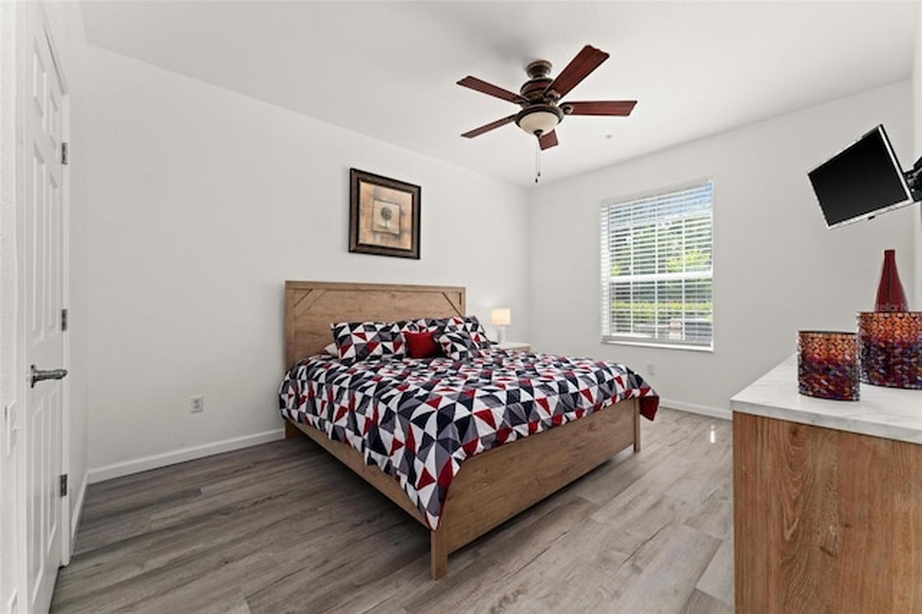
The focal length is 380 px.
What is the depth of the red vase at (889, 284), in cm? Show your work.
Endpoints: (892, 248), (891, 312)
Physical size ≈ 22.1 cm
Apparent size = √((892 - 891)² + (312 - 248)²) = 64 px
Distance = focal length × physical size / apparent size = 380 × 22.1 / 64 = 131.2 cm
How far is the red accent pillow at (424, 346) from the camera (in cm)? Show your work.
Endpoints: (404, 344), (439, 345)
Physical size ≈ 29.0 cm
Apparent size = √((439 - 404)² + (345 - 344)²) = 35 px
Distance = focal length × physical size / apparent size = 380 × 29.0 / 35 = 314.9 cm
